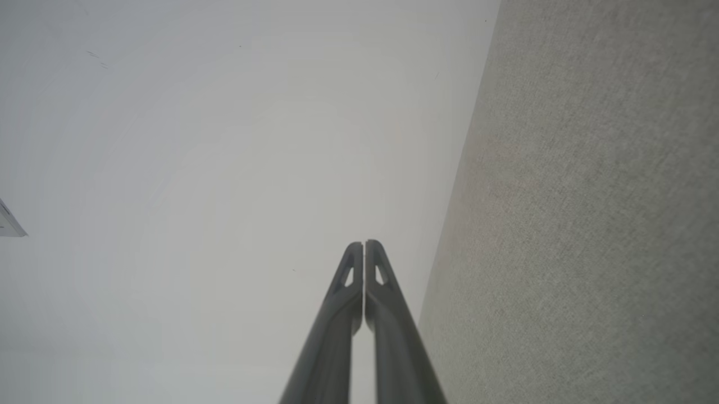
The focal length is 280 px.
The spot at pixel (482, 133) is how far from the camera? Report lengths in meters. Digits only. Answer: 0.306
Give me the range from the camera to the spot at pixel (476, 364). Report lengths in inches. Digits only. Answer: 11.4
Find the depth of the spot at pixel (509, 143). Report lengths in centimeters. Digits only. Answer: 24.5
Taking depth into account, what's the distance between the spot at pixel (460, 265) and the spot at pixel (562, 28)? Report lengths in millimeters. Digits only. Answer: 258
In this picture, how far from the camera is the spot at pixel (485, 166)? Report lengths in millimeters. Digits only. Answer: 292
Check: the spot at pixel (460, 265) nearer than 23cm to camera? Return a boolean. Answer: False
